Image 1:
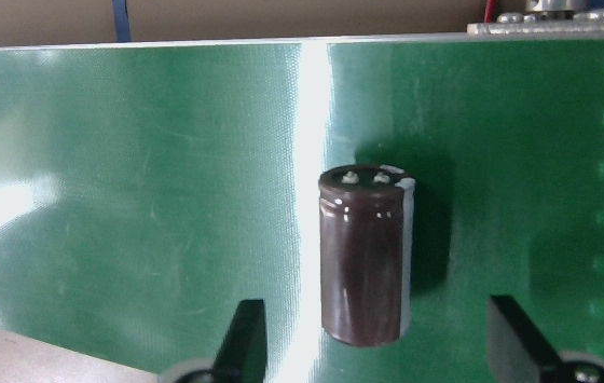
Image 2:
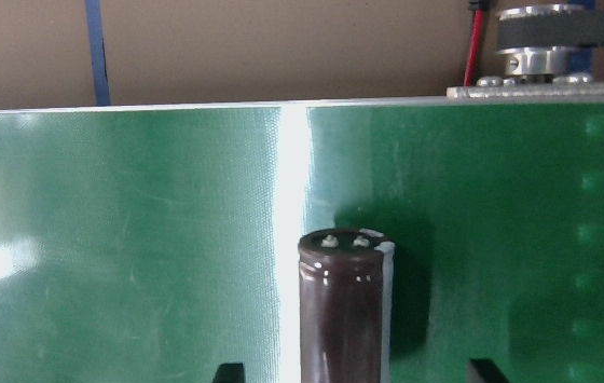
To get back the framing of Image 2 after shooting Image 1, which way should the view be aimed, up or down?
up
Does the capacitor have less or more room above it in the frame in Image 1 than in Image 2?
less
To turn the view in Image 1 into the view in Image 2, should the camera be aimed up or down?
up
